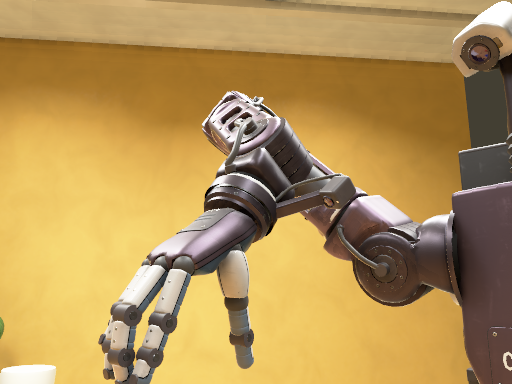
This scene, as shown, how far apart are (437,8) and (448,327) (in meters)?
3.009

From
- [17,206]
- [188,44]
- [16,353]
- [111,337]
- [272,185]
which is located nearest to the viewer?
[111,337]

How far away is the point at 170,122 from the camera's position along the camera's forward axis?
444.4 centimetres

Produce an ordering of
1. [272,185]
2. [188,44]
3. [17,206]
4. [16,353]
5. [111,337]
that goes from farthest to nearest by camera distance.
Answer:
[188,44]
[17,206]
[16,353]
[272,185]
[111,337]

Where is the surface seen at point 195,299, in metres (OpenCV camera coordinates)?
(-0.568, 1.010, 4.059)

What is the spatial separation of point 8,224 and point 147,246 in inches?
51.86

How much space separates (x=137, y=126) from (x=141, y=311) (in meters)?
4.347

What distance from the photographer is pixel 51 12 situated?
409.8 cm

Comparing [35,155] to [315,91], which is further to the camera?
[315,91]

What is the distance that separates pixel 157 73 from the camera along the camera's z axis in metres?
4.558

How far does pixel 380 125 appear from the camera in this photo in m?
4.625

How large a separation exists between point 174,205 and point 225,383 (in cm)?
171.8

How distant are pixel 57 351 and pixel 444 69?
489.0cm

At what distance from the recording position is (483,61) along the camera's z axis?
0.477 metres

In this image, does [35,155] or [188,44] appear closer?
[35,155]

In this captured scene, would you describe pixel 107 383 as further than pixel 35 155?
No

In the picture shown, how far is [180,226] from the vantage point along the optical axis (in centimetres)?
420.6

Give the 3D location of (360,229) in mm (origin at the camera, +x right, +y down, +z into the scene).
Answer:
(127, 46, 527)

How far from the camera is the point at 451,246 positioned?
0.449 meters

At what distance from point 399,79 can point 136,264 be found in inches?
133.83

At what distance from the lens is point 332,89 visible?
4678 millimetres

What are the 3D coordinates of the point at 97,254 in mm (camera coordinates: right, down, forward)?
(-1497, 590, 4082)

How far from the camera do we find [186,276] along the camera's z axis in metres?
0.285
